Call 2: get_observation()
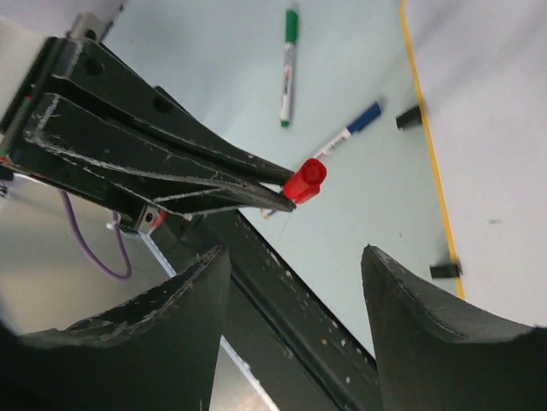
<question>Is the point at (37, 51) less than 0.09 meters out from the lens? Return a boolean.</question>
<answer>false</answer>
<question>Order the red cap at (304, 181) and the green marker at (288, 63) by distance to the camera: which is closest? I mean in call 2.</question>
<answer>the red cap</answer>
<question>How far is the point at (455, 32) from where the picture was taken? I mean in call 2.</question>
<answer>0.309 meters</answer>
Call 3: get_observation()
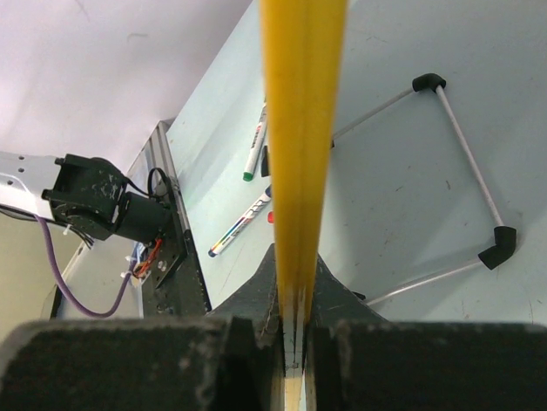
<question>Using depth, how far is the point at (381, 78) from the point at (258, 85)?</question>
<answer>0.219 meters</answer>
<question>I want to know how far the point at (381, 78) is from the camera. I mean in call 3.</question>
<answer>0.326 meters</answer>
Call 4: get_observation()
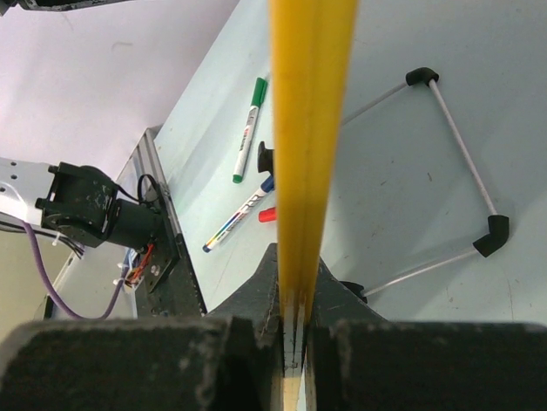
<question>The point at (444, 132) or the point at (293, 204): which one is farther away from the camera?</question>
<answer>the point at (444, 132)</answer>
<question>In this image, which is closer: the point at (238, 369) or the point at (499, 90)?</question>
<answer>the point at (238, 369)</answer>
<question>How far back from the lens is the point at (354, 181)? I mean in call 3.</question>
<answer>0.303 meters</answer>
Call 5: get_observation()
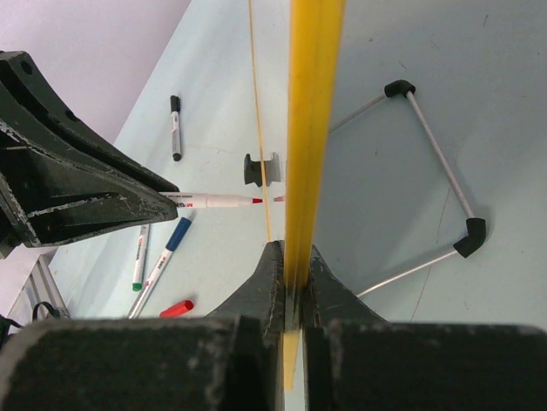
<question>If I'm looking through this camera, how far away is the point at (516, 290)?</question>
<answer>0.191 meters</answer>
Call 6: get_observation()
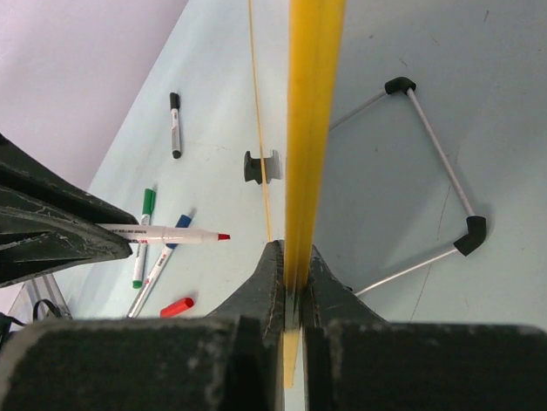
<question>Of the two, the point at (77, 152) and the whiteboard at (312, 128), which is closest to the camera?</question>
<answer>the whiteboard at (312, 128)</answer>
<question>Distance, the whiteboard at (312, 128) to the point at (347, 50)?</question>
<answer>0.332 meters</answer>
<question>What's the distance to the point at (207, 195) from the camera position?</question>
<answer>0.435 meters</answer>
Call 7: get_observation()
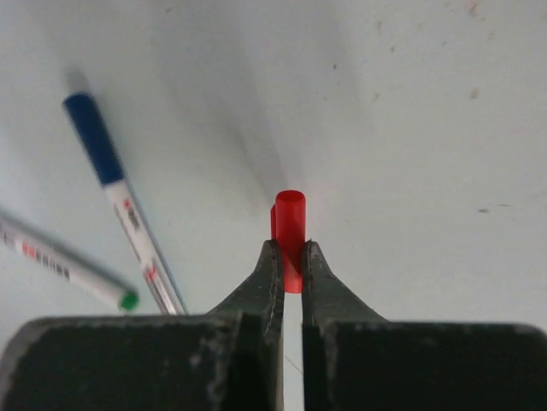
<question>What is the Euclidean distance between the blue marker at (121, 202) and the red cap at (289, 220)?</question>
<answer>0.091 meters</answer>
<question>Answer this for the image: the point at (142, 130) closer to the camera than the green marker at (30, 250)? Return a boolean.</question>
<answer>true</answer>
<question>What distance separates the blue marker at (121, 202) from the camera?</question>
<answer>0.179 meters</answer>
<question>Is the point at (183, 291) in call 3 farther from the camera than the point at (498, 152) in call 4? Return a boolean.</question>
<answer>true</answer>
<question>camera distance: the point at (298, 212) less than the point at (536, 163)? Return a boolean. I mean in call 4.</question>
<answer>true</answer>
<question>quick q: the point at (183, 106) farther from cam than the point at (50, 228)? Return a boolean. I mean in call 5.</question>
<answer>true</answer>
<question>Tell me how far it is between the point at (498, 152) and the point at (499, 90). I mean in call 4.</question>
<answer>0.046 meters</answer>
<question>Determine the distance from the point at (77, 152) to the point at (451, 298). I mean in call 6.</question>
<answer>0.744 meters</answer>
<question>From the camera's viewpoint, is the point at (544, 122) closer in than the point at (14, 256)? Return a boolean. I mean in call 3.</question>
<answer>true</answer>
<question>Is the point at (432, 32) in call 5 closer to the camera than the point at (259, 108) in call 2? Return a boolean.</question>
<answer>true</answer>
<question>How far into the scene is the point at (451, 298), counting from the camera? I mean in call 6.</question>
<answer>0.215 meters</answer>
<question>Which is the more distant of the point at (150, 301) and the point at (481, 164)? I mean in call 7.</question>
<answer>the point at (150, 301)</answer>
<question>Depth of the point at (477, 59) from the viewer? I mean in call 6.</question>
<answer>0.260 meters</answer>
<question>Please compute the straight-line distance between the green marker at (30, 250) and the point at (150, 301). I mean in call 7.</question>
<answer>0.069 meters</answer>
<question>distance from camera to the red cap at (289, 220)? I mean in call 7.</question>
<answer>0.131 meters</answer>
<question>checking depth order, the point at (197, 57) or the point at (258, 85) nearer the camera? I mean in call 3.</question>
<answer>the point at (258, 85)</answer>
